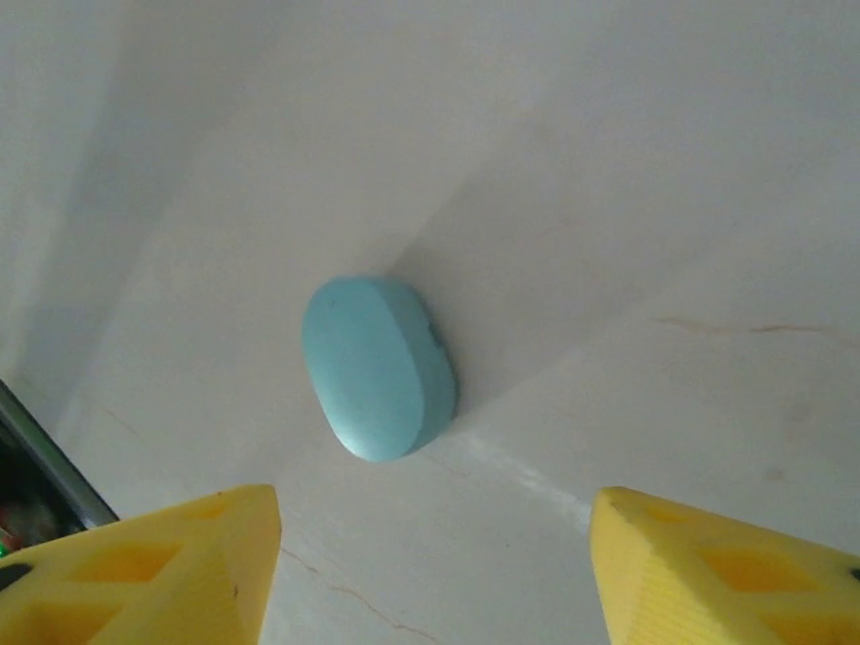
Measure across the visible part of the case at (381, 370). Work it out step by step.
Real size ≈ 5.8 cm
Endpoints: (337, 277), (418, 448)
Apparent size = √((418 − 337)² + (448 − 277)²) = 189 px
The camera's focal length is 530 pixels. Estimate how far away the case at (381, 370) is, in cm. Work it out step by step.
Distance = focal length × real size ÷ apparent size = 530 × 5.8 ÷ 189 = 16.3 cm
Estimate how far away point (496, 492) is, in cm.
16.4
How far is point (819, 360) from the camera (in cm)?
11.8
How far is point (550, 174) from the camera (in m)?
0.149
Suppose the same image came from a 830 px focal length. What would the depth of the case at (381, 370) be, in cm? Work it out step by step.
Distance = focal length × real size ÷ apparent size = 830 × 5.8 ÷ 189 = 25.5 cm
